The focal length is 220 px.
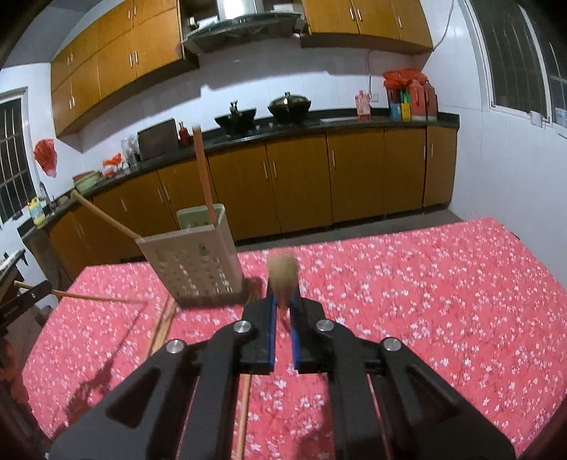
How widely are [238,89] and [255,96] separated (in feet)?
0.52

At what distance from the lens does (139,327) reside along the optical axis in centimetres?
29.1

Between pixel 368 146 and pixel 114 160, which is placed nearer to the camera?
pixel 368 146

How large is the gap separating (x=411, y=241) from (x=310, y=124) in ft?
3.97

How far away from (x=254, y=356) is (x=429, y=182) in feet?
6.12

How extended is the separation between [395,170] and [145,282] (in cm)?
159.1

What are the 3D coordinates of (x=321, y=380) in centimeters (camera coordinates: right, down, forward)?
(4.4, 17.0, 20.3)

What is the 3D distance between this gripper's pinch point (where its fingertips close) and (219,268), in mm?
187

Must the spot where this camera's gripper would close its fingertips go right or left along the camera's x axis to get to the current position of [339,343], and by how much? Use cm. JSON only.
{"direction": "right", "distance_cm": 1.9}

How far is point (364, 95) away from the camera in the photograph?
1.51 metres

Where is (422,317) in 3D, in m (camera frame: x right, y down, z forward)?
(0.196, 0.121, 0.242)

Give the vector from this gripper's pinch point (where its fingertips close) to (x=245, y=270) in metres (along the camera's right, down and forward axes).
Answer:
(-0.070, 0.037, 0.266)

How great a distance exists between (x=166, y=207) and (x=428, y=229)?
60.92 inches

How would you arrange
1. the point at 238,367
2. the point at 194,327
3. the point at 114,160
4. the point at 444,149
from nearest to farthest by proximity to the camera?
1. the point at 238,367
2. the point at 194,327
3. the point at 444,149
4. the point at 114,160

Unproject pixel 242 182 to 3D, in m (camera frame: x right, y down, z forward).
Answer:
(-0.258, -0.312, 1.374)

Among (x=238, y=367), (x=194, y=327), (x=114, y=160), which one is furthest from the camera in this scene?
(x=114, y=160)

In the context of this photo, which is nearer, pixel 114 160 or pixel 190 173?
pixel 190 173

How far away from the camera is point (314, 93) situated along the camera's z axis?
62.25 inches

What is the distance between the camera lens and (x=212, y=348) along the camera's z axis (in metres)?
0.07

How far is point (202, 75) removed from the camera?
56.41 inches

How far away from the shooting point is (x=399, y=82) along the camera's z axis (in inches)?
52.67

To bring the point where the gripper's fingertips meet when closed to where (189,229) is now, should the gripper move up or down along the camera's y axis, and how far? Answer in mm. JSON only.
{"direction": "up", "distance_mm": 39}

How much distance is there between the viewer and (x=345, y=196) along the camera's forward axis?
147.6 centimetres

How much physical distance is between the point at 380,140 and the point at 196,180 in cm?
126.4

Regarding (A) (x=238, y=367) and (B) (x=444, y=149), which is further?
(B) (x=444, y=149)

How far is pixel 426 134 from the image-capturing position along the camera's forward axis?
48.96 inches

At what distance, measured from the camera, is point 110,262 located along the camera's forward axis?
4.833ft
